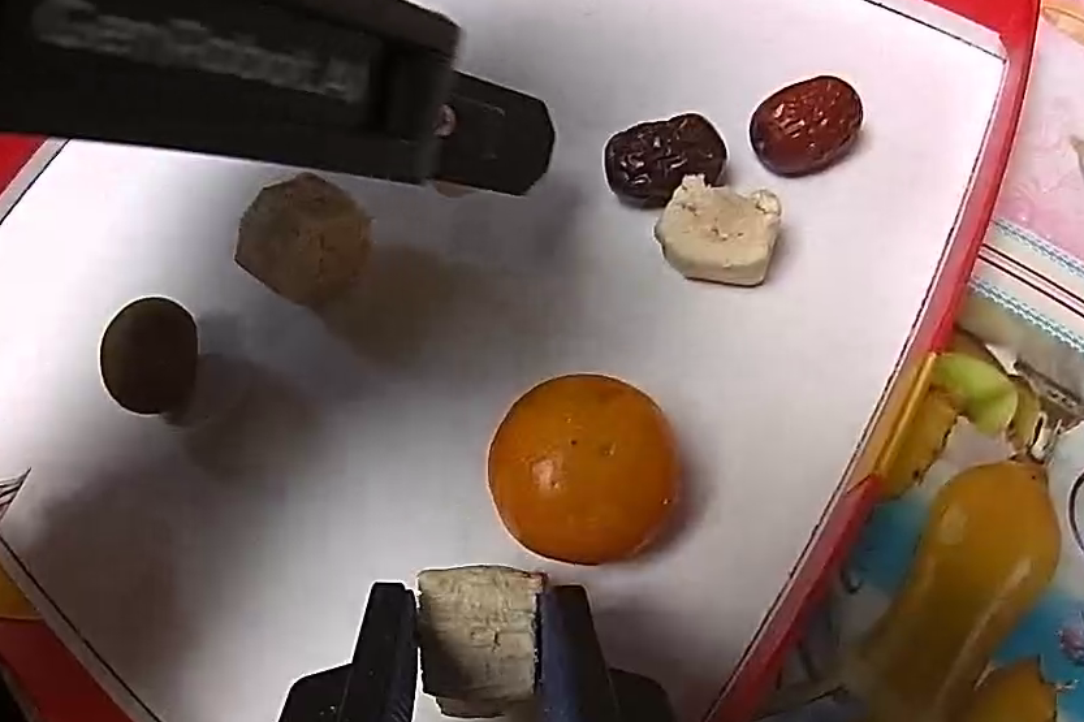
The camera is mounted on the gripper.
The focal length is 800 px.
Does the brown round fruit at pixel [149, 354] or the thing at pixel [582, 468] sit farther from the camera? Answer: The brown round fruit.
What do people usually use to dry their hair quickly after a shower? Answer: A hair dryer
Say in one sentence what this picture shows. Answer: A gripper holds a pale chunk over a red-edged white surface where an orange fruit, wrinkled dark fruits and other small items are laid out.
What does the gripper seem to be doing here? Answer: It seems to be picking up or moving a pale, block-shaped piece held between its jaws.
which is deeper the tan cube at pixel [305, 237] or the pale beige chunk at pixel [478, 640] Answer: The tan cube.
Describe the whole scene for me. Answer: A white surface with a red border holds a round orange fruit, two wrinkled dark reddish fruits, a small dark oval item and some pale beige chunks. A dark gripper at the bottom holds one pale piece, and another dark device reaches in from the upper left. Beyond the red border on the right is a colourful covering printed with fruit.
